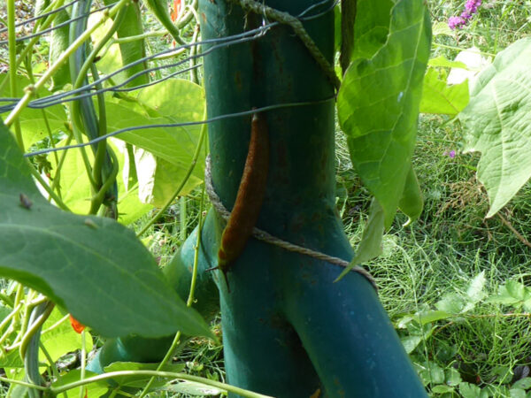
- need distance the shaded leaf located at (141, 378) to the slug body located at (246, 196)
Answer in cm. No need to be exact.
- 22 cm
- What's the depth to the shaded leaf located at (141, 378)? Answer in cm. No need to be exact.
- 73 cm
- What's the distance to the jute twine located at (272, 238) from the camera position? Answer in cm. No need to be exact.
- 59 cm
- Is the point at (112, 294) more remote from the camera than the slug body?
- no
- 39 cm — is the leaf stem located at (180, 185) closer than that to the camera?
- no
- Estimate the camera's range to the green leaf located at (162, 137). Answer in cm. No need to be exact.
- 66 cm
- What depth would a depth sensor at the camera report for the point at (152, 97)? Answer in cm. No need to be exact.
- 69 cm
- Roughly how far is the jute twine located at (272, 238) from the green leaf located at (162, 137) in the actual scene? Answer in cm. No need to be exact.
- 12 cm
